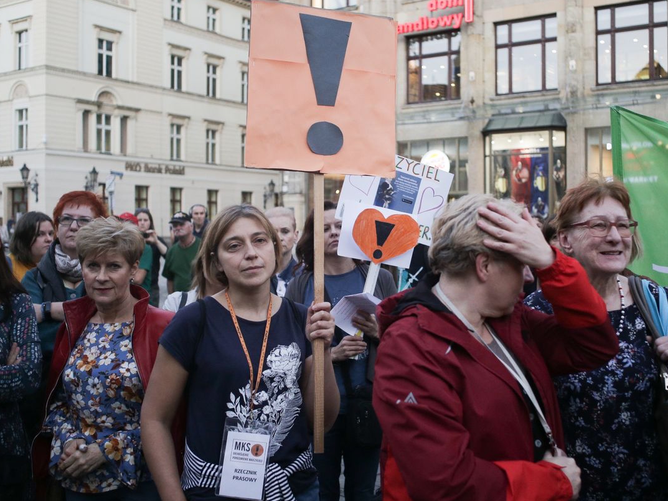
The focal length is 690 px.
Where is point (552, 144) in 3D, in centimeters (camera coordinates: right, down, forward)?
(689, -334, 2180)

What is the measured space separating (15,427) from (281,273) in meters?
3.14

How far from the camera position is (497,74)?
22.9 m

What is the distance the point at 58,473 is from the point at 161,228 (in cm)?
3875

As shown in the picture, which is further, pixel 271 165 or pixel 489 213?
pixel 271 165

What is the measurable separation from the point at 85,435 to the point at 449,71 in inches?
885

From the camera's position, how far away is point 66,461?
2.81 metres

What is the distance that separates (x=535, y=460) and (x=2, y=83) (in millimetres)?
41800

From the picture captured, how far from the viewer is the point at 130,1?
39096 millimetres

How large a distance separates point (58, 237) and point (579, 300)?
10.00 ft

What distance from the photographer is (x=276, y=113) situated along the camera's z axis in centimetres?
288

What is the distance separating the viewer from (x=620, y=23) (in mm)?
20919

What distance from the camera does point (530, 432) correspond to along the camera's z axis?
78.0 inches

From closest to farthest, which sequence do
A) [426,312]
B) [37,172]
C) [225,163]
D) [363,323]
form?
[426,312] < [363,323] < [37,172] < [225,163]

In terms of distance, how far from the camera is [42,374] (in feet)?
10.4

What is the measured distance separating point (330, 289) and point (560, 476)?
7.53ft

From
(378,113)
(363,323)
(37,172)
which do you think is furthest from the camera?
(37,172)

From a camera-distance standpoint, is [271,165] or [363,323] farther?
[363,323]

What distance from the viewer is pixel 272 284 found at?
16.7 ft

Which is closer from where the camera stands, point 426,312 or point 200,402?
point 426,312

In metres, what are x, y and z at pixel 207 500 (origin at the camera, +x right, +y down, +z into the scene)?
(-0.44, 0.88, 2.43)

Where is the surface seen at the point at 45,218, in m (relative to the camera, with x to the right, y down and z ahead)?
(-2.11, -0.23, 5.05)

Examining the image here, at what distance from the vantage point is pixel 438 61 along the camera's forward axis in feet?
78.0
